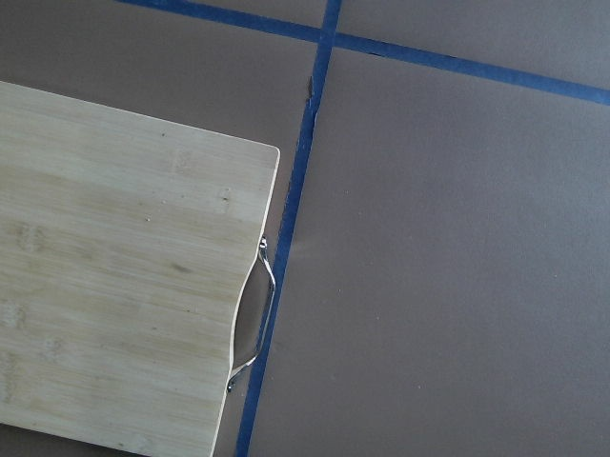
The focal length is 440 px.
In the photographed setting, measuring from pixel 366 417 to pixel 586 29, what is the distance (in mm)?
330

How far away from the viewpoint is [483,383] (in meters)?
0.335

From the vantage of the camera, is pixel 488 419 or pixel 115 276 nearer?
pixel 115 276

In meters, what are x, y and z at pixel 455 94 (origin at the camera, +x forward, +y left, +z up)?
(0.320, -0.108, 0.096)

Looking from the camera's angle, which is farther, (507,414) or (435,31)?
(507,414)

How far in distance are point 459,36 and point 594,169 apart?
14.0 cm

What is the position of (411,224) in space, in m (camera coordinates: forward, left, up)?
(0.326, -0.078, 0.002)

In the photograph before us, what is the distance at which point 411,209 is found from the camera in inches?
12.81

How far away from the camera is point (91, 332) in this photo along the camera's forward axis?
0.315 m

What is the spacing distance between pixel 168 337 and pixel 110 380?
0.053m

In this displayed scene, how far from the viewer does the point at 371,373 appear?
333mm

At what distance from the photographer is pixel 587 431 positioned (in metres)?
0.339

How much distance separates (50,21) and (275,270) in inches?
9.47

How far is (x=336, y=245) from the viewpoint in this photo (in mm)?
326

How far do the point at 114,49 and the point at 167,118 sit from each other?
0.199 ft

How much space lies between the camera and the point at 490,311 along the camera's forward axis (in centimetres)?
33.2

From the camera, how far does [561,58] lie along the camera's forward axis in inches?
12.58

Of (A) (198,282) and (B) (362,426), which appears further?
(B) (362,426)

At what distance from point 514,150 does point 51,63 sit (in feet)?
1.115

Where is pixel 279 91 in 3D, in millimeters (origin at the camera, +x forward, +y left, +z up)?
(318, 19, 98)

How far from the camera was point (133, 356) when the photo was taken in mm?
317
